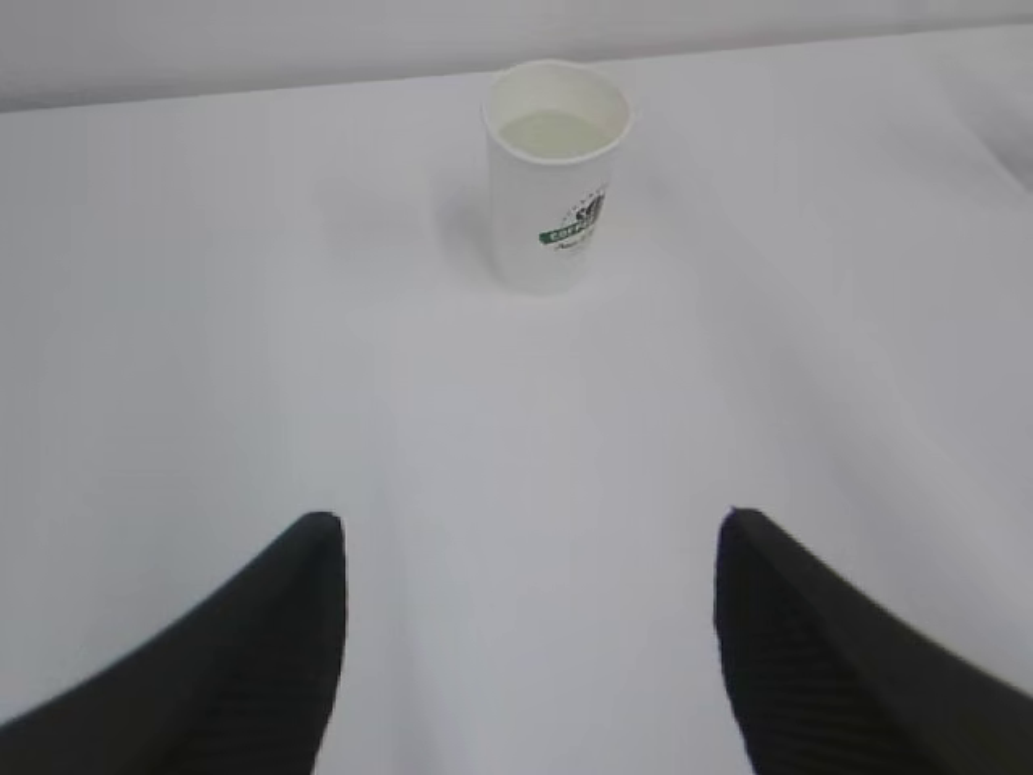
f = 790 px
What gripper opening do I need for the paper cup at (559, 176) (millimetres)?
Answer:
Around 71 mm.
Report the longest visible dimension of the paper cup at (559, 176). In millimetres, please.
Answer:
Around 129 mm.
